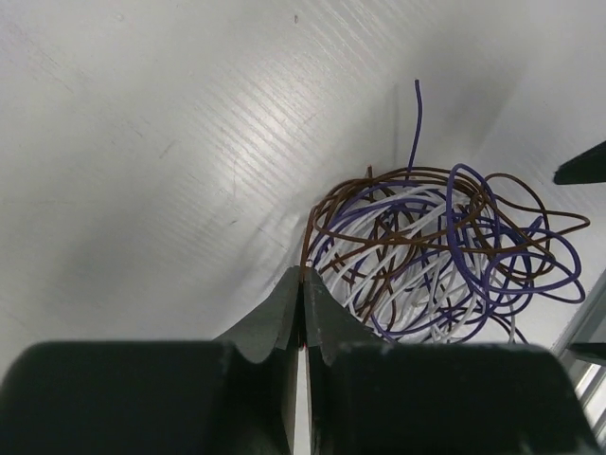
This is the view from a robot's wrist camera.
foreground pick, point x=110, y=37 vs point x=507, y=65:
point x=110, y=37
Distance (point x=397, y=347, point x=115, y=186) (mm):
154
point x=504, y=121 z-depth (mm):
209
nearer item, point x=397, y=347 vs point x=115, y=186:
point x=397, y=347
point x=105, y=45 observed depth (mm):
148
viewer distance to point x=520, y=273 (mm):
212
